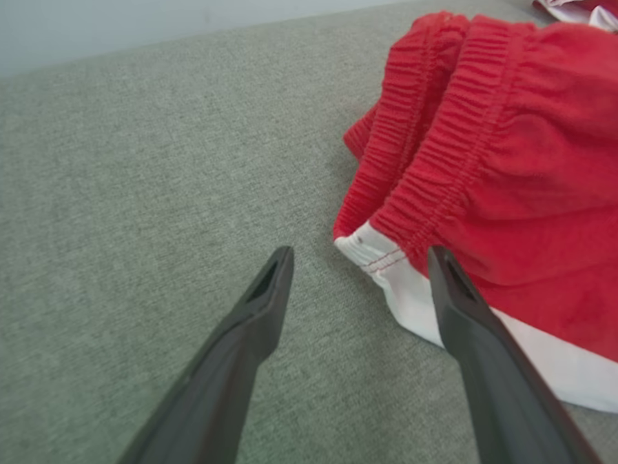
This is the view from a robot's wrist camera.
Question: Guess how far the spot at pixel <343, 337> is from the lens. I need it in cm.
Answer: 11.9 centimeters

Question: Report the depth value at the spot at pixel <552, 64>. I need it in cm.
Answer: 8.4 centimeters

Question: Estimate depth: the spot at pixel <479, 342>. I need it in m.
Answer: 0.066 meters

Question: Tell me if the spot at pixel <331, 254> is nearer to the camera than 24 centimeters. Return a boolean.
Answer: true

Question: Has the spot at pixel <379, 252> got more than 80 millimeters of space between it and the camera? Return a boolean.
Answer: true

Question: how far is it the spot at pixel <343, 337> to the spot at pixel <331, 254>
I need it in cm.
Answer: 3.2 centimeters

